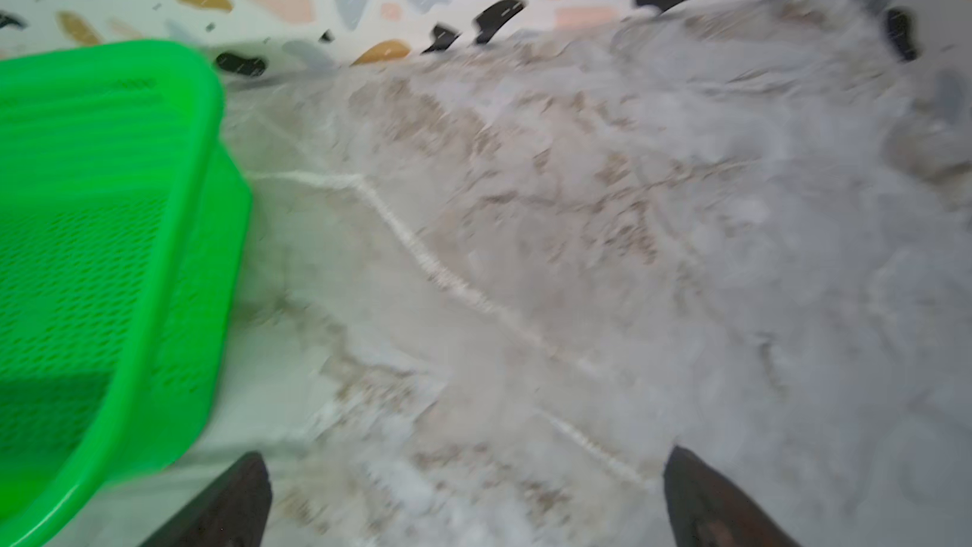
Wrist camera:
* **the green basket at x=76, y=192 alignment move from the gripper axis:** Left by 0.326 meters / down by 0.025 meters
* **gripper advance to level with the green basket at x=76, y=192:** 0.249 meters
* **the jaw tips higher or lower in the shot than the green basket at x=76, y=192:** Lower
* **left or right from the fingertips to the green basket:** Left
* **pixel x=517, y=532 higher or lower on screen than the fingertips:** Lower
